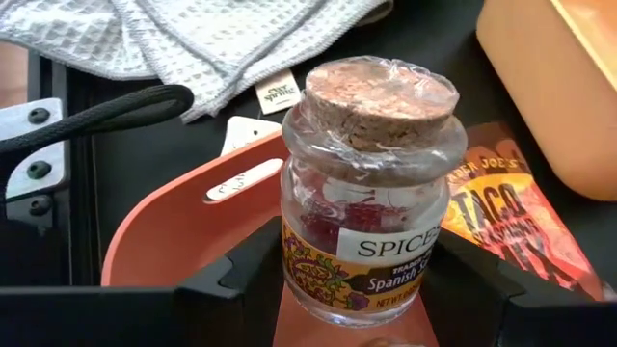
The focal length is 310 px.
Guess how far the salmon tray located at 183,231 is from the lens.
131mm.
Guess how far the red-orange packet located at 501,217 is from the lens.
154mm.
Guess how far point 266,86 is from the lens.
188mm.
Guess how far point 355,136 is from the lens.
63mm.
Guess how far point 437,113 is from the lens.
61mm.
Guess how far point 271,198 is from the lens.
149mm.
